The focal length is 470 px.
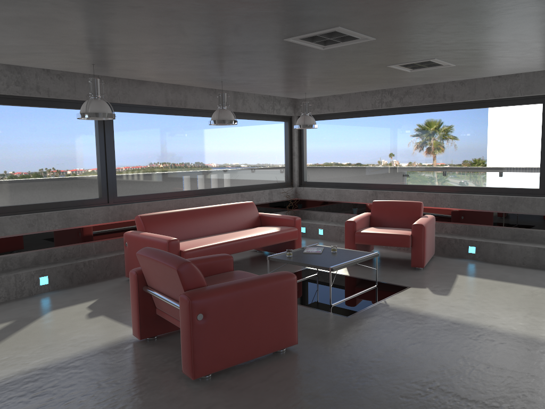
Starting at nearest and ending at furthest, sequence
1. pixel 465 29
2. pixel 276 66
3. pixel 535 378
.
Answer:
1. pixel 535 378
2. pixel 465 29
3. pixel 276 66

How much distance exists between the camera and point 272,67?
529 centimetres

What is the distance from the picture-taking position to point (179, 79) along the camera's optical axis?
6.02 m

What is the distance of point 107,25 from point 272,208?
6294 mm

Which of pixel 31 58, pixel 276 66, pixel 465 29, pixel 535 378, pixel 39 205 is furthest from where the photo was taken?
pixel 39 205

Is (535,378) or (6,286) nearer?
(535,378)

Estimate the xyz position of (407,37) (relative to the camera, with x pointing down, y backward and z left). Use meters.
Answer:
(-1.42, -4.03, -1.15)

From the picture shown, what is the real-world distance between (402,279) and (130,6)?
469cm

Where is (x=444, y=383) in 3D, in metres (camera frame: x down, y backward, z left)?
(1.29, -3.42, -1.25)

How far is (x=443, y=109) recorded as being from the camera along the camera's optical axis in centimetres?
791

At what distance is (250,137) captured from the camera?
9149 millimetres

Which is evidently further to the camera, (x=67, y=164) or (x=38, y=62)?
(x=67, y=164)

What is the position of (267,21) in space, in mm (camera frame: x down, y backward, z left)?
(-1340, -3450, 33)

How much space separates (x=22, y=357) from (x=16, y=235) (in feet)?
7.94

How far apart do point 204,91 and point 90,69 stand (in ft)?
9.76

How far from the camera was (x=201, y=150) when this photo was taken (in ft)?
27.1

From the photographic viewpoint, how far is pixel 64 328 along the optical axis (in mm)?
4651

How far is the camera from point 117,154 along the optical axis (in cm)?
707

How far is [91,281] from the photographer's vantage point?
6.38m

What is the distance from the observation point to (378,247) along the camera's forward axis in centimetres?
832

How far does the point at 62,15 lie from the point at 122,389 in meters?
2.66

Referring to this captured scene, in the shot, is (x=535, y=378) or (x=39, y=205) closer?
(x=535, y=378)

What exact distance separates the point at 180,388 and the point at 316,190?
21.8 feet
